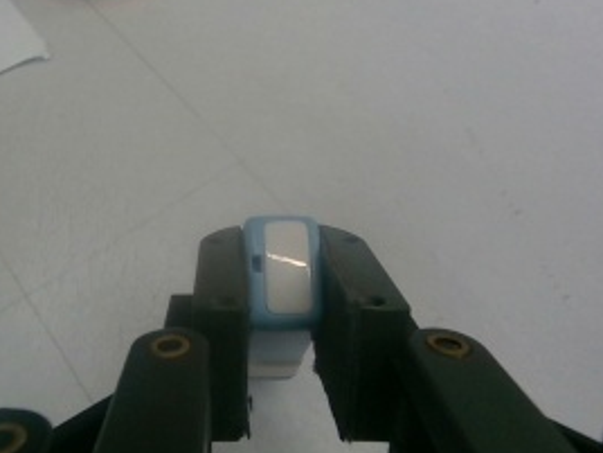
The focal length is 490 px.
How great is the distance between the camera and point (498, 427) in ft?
0.190

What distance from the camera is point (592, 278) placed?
0.194 metres

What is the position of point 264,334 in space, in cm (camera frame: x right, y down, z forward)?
(-0.7, 2.1, 9.3)

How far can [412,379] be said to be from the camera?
70mm

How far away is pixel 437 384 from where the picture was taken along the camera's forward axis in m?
0.065

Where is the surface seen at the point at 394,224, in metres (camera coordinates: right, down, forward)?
(0.034, -0.001, 0.191)

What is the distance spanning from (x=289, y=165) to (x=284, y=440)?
0.101 meters

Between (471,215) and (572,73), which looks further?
(572,73)

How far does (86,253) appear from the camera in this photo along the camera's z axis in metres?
0.165

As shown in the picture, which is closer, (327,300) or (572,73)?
(327,300)

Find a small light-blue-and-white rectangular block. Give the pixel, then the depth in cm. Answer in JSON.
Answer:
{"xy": [282, 267], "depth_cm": 9.4}

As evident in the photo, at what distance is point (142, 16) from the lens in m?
0.223

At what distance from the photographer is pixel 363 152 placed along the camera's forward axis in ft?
0.671

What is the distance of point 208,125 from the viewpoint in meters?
0.199

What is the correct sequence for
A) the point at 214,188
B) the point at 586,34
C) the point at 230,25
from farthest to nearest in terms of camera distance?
the point at 586,34 > the point at 230,25 > the point at 214,188

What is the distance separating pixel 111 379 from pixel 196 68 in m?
0.136

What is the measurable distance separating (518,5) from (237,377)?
25.6cm

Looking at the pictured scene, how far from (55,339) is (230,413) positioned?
0.100 metres
